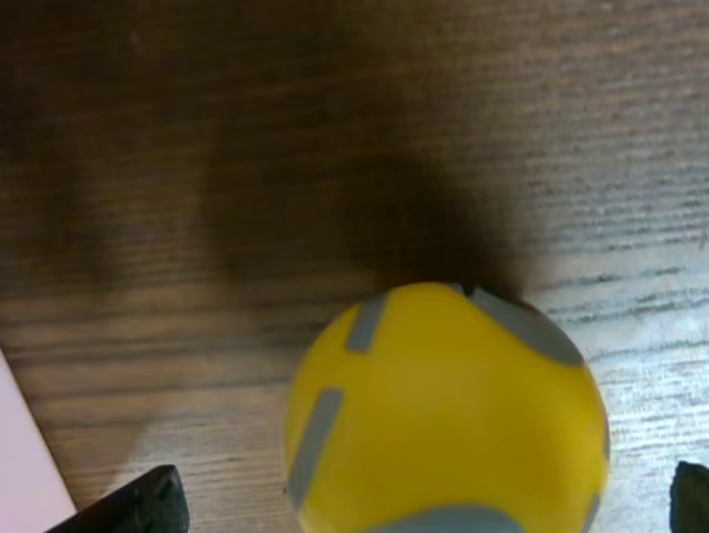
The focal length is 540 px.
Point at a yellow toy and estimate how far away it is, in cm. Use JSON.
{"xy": [446, 423], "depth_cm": 7.8}
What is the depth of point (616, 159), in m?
0.108
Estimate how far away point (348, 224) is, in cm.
11.3
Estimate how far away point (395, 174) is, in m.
0.109
